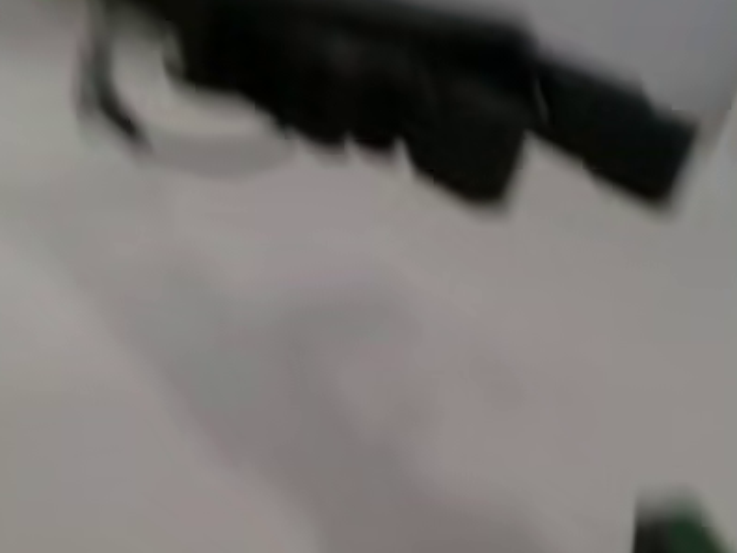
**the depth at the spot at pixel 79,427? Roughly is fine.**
Approximately 15 inches

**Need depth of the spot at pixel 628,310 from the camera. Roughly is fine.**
Approximately 20 inches

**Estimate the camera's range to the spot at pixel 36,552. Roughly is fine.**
Approximately 13 inches

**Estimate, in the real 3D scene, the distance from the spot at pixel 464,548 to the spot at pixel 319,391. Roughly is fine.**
Approximately 3 inches

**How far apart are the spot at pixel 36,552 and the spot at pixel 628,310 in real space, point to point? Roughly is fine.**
Approximately 11 inches

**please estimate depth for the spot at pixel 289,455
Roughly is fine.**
Approximately 15 inches

